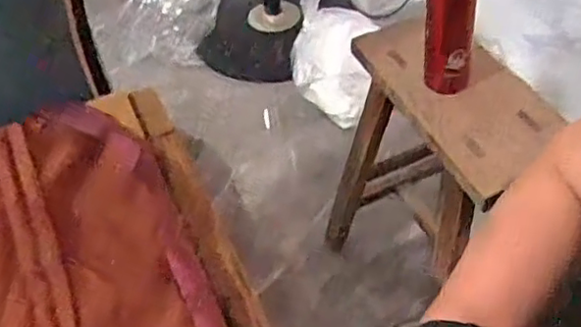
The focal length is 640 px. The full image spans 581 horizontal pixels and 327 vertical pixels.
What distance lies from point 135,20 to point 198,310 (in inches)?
49.22

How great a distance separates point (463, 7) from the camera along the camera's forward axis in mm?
697

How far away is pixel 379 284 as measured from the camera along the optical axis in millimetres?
1176

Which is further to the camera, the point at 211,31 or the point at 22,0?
the point at 211,31

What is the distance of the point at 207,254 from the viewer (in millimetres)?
498

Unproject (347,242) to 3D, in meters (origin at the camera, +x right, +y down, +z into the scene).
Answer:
(0.106, 0.142, 1.151)

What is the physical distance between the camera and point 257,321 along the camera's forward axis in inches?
18.80

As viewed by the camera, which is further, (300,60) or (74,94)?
(300,60)

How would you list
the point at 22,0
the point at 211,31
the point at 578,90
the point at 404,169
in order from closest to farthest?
the point at 22,0, the point at 404,169, the point at 578,90, the point at 211,31

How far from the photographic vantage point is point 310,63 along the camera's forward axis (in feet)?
4.444

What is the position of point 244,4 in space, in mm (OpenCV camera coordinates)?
(-101, -375, 1576)

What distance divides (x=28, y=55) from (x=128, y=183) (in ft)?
0.571

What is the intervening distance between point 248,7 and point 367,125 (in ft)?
2.210

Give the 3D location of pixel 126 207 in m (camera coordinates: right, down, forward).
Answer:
(-0.127, 0.035, 0.530)

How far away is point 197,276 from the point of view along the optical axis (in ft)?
1.558

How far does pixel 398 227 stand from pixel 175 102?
611 millimetres

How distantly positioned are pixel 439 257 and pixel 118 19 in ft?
3.465

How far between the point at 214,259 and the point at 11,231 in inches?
6.44

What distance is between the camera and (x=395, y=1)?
60.33 inches

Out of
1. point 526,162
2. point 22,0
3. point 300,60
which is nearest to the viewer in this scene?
point 22,0

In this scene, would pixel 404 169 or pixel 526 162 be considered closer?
pixel 526 162

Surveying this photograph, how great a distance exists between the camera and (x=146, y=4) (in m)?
1.593

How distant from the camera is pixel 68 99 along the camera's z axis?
2.126 ft
